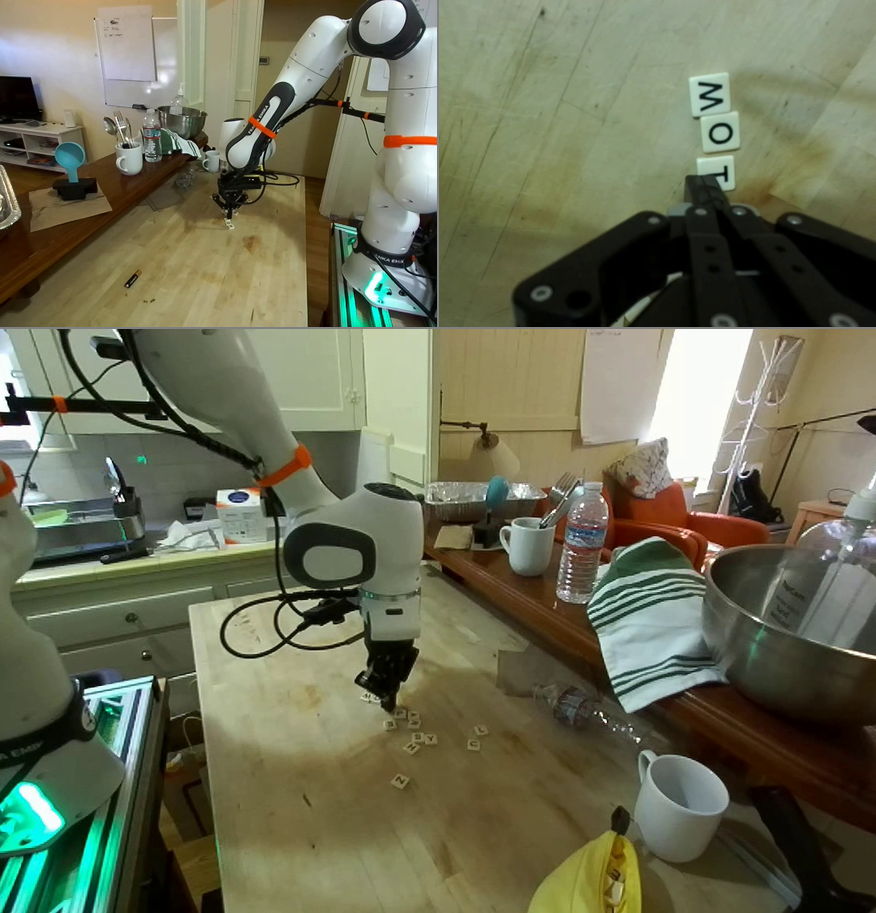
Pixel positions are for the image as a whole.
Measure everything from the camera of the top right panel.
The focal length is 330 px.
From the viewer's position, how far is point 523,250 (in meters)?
0.183

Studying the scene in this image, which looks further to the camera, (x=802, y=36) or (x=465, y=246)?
(x=465, y=246)

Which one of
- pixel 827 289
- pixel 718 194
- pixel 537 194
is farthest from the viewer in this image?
pixel 537 194

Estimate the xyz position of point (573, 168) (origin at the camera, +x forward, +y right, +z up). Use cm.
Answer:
(17.0, -4.3, -0.3)

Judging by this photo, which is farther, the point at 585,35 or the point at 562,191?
the point at 562,191

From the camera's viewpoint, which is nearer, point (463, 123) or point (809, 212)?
point (463, 123)

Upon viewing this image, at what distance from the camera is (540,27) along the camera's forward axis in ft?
0.487

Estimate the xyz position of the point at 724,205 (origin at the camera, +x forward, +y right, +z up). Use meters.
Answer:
(0.138, 0.027, -0.017)

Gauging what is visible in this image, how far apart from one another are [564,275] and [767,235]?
0.205 feet

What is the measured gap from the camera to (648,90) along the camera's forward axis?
160 mm

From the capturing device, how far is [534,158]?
6.57 inches

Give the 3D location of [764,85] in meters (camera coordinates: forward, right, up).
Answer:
(0.163, 0.051, 0.038)

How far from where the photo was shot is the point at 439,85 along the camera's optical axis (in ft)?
0.502

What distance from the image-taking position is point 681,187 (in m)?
0.177

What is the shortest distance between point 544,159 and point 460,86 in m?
0.052

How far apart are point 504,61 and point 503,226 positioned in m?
0.087

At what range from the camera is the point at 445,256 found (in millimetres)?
181

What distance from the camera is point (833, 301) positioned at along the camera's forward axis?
76 mm

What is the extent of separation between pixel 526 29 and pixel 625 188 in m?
0.089

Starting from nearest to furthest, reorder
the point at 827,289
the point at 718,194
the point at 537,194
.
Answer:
1. the point at 827,289
2. the point at 718,194
3. the point at 537,194

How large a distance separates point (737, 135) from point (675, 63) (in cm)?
4.7

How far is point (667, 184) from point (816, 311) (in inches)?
4.26

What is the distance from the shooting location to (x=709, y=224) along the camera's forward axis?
12.0cm
